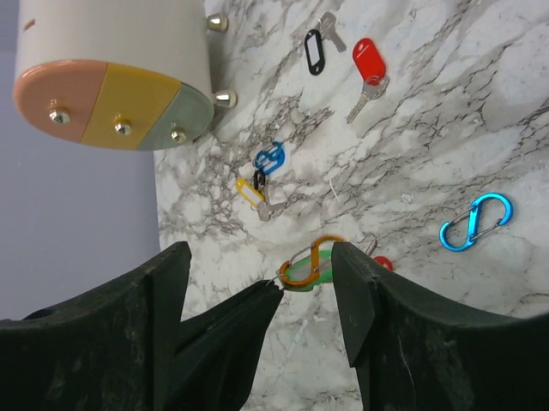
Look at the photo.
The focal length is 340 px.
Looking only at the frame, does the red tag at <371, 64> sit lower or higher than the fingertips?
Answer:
In the frame, the red tag at <371, 64> appears higher than the fingertips.
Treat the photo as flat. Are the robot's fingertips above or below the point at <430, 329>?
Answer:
The robot's fingertips appear above the point at <430, 329> in the photo.
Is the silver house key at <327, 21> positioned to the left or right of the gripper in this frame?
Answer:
Going by the photo, right.
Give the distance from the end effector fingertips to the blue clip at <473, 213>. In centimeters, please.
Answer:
Approximately 15.6cm.
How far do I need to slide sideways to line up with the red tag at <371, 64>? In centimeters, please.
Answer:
Estimate: 9.2cm to the right.
